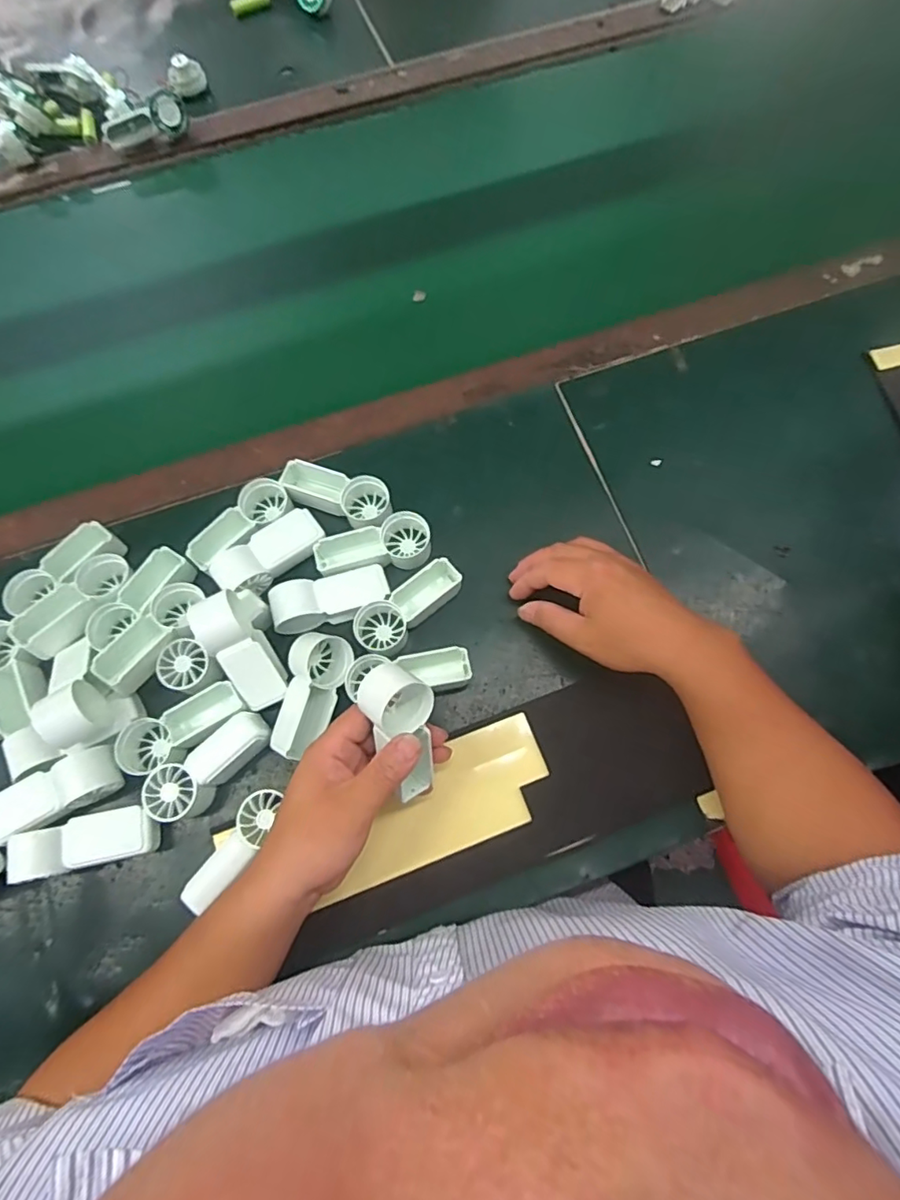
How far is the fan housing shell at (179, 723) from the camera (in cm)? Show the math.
Edge pixels: (115, 761), (242, 702)
Physical span ≈ 10.5 cm
Apparent span = √((242 - 115)² + (761 - 702)²) = 140 px
Focal length ≈ 570 px
Depth = focal length · physical span / apparent span = 570 · 10.5 / 140 = 42.8 cm
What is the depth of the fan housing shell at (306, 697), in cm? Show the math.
Edge pixels: (331, 634), (283, 758)
Physical span ≈ 10.0 cm
Apparent span = √((331 - 283)² + (758 - 634)²) = 133 px
Depth = focal length · physical span / apparent span = 570 · 10.0 / 133 = 42.9 cm
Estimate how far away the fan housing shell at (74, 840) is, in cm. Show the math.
Edge pixels: (6, 860), (158, 825)
Physical span ≈ 11.1 cm
Apparent span = √((158 - 6)² + (860 - 825)²) = 156 px
Depth = focal length · physical span / apparent span = 570 · 11.1 / 156 = 40.6 cm
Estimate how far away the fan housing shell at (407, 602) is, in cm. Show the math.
Edge pixels: (362, 648), (450, 561)
Physical span ≈ 9.9 cm
Apparent span = √((450 - 362)² + (648 - 561)²) = 124 px
Depth = focal length · physical span / apparent span = 570 · 9.9 / 124 = 45.5 cm
